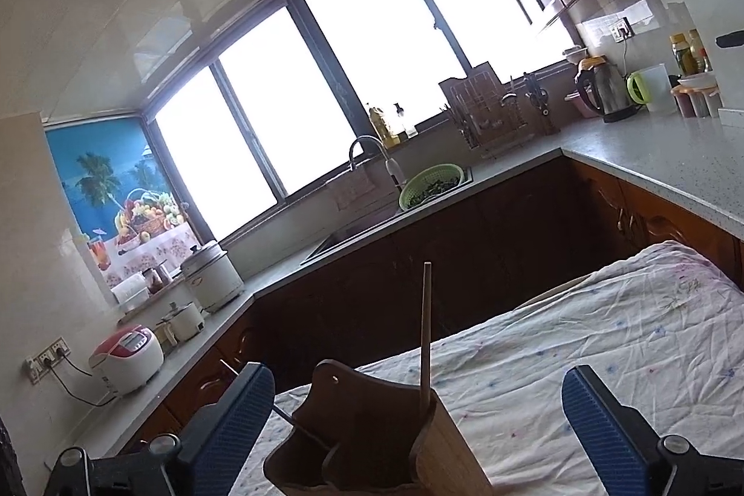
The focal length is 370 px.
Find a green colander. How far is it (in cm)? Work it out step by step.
Pixel: (446, 172)
Edge pixels: (399, 199), (460, 167)
Size in the image = √((460 − 399)² + (199 − 167)²) = 69 px
Actual size ≈ 30.3 cm
Depth = focal length × actual size / size in the image = 370 × 30.3 / 69 = 162.5 cm
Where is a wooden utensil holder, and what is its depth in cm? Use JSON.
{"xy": [399, 478], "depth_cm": 23.1}
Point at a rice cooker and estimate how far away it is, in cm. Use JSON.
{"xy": [127, 358], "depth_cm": 99.1}
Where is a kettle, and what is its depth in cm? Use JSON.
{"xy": [600, 84], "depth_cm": 114.8}
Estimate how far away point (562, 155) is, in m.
1.205
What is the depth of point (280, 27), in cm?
181.6
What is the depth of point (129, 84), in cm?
162.0
